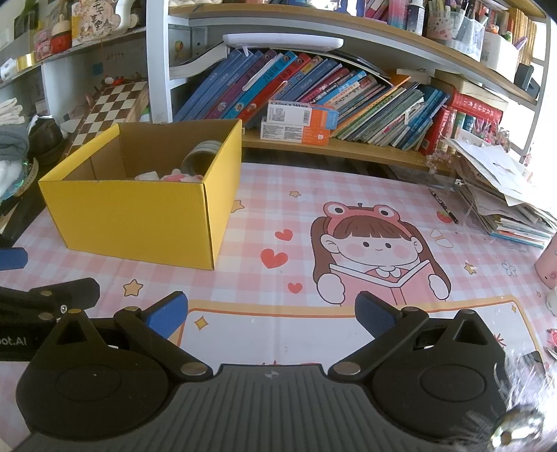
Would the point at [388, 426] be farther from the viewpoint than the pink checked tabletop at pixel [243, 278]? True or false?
false
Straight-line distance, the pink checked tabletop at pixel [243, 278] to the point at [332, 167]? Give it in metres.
0.429 metres
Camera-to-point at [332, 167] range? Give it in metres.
0.619 metres
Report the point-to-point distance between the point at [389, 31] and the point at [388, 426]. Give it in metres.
0.558 metres
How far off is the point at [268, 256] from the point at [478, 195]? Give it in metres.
0.446 metres
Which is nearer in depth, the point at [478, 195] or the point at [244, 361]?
the point at [244, 361]
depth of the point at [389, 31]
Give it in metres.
0.344 metres
